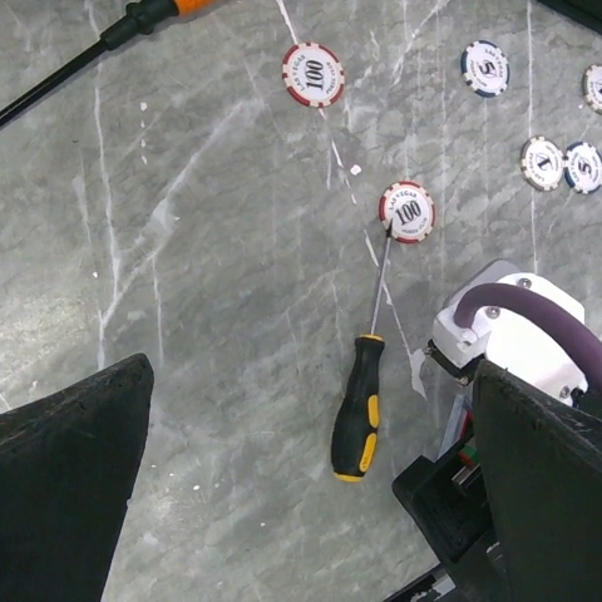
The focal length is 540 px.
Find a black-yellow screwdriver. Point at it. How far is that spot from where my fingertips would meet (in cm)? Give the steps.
Where the fingertips would meet: pixel (311, 368), depth: about 14.9 cm
Black-yellow screwdriver: pixel (359, 401), depth: about 31.1 cm
Ahead = object depth - fingertip depth = 31.1 - 14.9 = 16.2 cm
Right of the fingertips: about 2.1 cm
Down from the fingertips: about 3.8 cm
Total distance = sqrt(ahead^2 + right^2 + down^2) = sqrt(16.2^2 + 2.1^2 + 3.8^2) = 16.8 cm
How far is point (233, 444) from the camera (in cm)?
30.4
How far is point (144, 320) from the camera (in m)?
0.289
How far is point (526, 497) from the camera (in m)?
0.106
